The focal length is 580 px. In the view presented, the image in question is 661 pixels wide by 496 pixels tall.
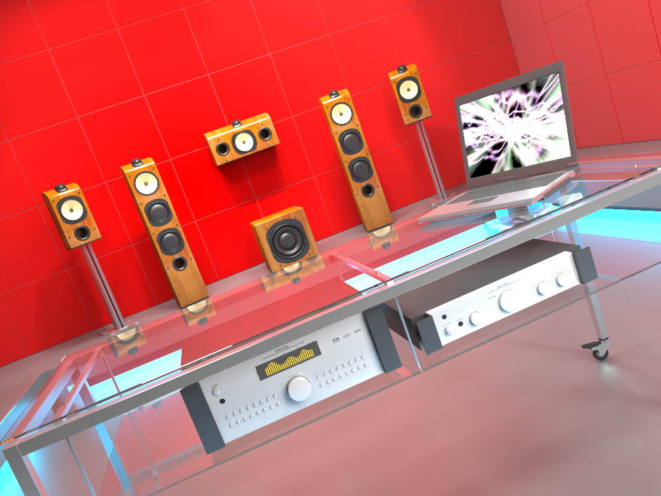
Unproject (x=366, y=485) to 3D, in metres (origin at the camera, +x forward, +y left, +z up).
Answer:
(1.73, -0.11, -0.71)

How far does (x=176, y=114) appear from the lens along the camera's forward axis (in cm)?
438

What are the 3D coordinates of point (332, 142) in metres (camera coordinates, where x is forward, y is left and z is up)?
(4.67, -0.01, 0.85)

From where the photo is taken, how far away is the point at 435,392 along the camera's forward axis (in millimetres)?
2125

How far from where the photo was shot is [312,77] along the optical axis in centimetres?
459

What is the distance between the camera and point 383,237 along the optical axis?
5.22 ft

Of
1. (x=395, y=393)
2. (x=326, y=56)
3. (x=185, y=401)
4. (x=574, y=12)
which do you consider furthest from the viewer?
(x=326, y=56)

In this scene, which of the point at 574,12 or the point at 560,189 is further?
the point at 574,12

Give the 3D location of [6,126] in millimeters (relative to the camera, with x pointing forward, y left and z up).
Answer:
(4125, 2293, 857)

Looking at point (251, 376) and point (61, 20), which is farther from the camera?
point (61, 20)

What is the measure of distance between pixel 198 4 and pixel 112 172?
4.61ft

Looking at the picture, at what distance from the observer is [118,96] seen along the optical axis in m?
4.27

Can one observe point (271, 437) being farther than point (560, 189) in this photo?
No

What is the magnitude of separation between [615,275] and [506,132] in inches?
19.9

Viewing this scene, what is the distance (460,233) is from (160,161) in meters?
3.51

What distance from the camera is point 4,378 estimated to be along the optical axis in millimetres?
3834

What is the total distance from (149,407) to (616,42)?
12.3ft

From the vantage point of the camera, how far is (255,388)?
3.82 feet

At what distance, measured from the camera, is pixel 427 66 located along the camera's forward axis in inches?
189

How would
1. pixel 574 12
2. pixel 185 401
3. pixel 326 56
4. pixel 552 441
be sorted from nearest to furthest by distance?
1. pixel 185 401
2. pixel 552 441
3. pixel 574 12
4. pixel 326 56

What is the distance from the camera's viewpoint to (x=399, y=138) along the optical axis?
4797 millimetres

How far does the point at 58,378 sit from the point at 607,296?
207 centimetres

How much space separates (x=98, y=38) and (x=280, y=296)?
364 cm
